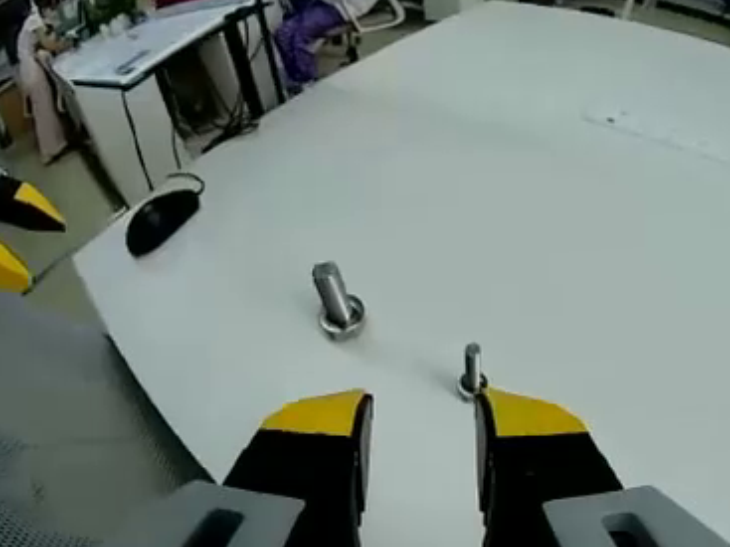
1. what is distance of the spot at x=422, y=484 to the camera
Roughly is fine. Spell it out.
twenty-four centimetres
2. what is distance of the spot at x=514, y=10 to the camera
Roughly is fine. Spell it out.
eighty-eight centimetres
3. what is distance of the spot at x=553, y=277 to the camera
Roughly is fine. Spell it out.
thirty-three centimetres
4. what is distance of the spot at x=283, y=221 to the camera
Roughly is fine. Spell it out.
forty-five centimetres
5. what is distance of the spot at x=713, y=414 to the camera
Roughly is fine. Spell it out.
twenty-one centimetres
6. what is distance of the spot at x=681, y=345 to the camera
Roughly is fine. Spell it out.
twenty-six centimetres
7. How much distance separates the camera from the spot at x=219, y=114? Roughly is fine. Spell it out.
two hundred fifty-four centimetres
